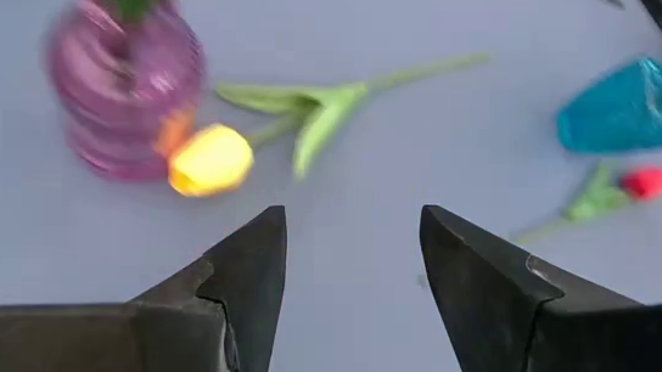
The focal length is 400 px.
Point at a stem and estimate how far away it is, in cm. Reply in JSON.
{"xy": [407, 75], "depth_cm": 34.6}
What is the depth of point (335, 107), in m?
0.288
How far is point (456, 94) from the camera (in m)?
0.366
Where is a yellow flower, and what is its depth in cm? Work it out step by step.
Pixel: (209, 165)
Edge pixels: (181, 193), (242, 136)
Size in pixels = sqrt((242 - 181)^2 + (193 - 136)^2) = 83 px
Physical size ≈ 4.6 cm
Distance from the camera = focal length * physical size / size in pixels = 400 * 4.6 / 83 = 22.2 cm
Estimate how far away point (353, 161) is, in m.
0.298
